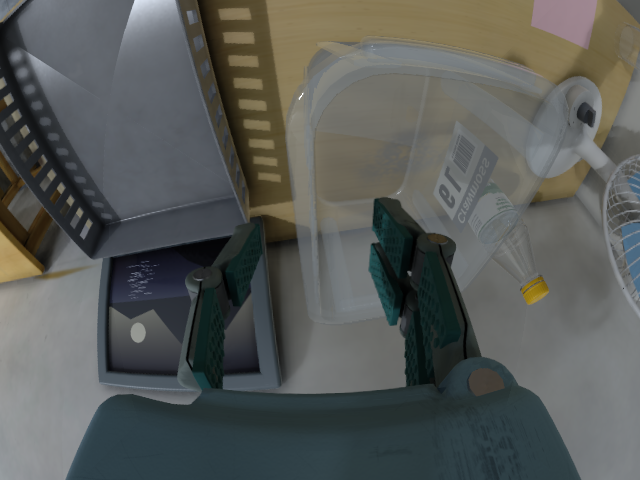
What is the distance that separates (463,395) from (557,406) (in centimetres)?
40.7

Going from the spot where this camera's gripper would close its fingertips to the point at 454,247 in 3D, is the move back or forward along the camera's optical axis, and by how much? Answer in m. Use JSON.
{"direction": "back", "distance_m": 0.045}

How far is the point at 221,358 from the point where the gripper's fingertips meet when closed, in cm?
7.0

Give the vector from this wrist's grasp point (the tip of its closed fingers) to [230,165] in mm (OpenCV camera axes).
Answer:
(-84, -77, 111)

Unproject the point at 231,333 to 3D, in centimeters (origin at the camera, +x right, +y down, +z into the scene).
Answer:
(-11.0, 11.6, 30.6)

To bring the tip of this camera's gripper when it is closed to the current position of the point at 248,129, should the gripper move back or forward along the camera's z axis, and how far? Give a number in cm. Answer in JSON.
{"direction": "forward", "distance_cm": 13.7}

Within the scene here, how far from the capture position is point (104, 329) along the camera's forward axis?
29.6cm

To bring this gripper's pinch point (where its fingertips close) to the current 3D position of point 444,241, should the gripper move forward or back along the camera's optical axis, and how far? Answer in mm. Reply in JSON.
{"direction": "back", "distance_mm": 43}

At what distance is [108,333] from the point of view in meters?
0.300

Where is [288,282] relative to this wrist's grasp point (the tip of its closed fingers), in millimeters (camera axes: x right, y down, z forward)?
(-43, 55, 248)

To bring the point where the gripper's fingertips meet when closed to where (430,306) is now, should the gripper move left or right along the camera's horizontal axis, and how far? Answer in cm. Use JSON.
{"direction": "right", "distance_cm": 3.2}

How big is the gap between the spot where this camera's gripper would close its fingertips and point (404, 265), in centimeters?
4.7

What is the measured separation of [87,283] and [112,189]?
0.271 meters

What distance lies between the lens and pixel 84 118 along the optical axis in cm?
19.6

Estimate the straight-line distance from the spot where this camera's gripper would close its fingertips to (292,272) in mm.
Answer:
264

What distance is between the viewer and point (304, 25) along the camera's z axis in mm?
189

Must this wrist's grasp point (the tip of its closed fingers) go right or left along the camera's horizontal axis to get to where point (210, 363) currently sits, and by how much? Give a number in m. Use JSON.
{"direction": "left", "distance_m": 0.028}

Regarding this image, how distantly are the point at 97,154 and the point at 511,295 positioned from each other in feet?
1.972

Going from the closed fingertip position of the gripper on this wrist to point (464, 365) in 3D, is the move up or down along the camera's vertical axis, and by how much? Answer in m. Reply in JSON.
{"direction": "down", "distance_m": 0.018}

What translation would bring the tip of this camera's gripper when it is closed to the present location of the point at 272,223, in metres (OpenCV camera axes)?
(-0.068, -0.030, 0.257)
